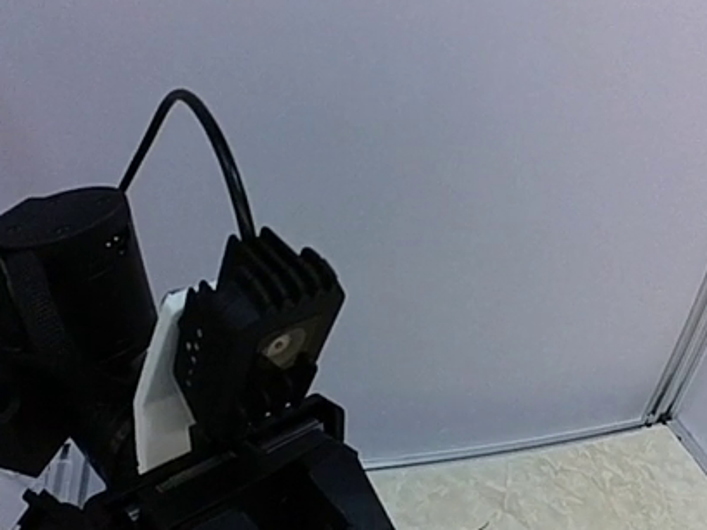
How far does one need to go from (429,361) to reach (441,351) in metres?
0.02

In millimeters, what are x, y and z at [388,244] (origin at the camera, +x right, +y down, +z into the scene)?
(33, -20, 555)

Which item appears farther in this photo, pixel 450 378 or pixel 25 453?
pixel 450 378

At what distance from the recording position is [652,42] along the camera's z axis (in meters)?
0.50

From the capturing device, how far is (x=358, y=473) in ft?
0.60

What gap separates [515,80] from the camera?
49.8 centimetres

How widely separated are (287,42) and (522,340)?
41.8 cm

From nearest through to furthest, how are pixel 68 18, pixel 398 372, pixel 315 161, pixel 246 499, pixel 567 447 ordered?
pixel 246 499 → pixel 68 18 → pixel 315 161 → pixel 398 372 → pixel 567 447

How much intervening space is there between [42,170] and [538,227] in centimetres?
47.5

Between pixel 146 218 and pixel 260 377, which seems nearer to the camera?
pixel 260 377

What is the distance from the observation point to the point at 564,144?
1.774 ft

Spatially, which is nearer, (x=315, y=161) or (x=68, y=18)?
(x=68, y=18)

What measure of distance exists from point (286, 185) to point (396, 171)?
0.10 metres

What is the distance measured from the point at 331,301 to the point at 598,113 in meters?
0.48

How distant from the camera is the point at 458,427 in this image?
0.70m

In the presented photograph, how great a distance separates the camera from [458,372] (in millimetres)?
655

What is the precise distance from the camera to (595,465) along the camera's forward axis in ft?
2.15

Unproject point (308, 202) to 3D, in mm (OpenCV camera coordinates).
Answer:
(-40, -55, 519)

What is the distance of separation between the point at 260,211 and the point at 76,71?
19.9 centimetres

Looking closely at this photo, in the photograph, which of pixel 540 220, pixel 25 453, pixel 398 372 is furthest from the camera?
pixel 398 372

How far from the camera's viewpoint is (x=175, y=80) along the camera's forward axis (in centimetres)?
44.3

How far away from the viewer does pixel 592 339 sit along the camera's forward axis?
68.1 cm

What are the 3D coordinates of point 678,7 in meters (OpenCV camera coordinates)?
(0.320, -0.258, 0.486)
